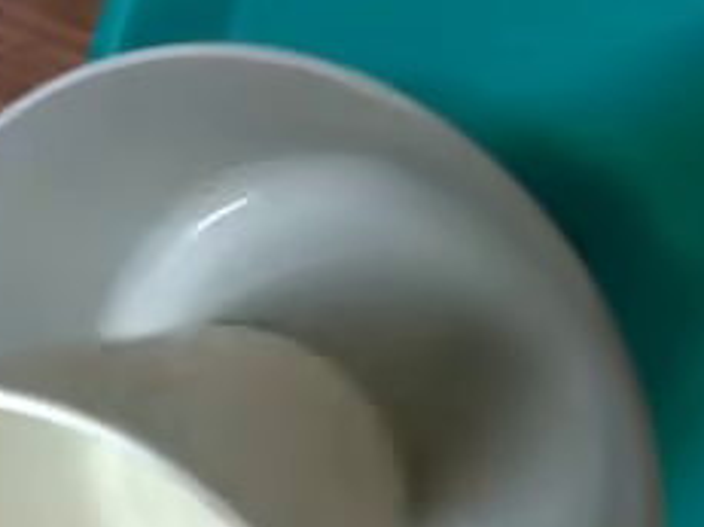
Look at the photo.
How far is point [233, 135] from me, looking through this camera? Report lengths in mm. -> 152 mm
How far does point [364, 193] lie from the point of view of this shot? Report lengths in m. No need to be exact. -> 0.16 m
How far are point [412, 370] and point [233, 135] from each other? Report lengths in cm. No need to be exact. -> 5 cm
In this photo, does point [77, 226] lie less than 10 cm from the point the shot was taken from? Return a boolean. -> False
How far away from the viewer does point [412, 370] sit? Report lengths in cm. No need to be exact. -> 17 cm
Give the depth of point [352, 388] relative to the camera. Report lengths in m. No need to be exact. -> 0.17 m
